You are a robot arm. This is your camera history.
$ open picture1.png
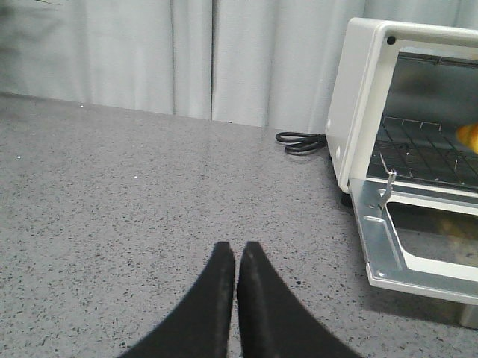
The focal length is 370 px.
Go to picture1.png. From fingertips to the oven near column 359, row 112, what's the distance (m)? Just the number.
0.296

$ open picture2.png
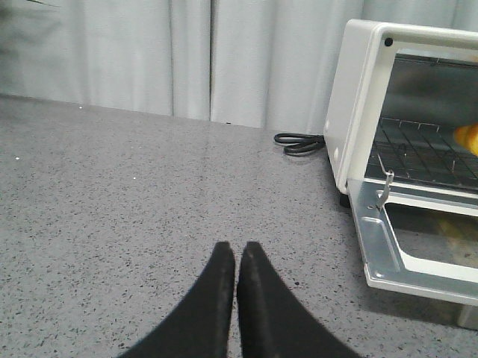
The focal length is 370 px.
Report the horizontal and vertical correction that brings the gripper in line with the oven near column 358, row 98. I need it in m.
right by 0.124, then up by 0.004

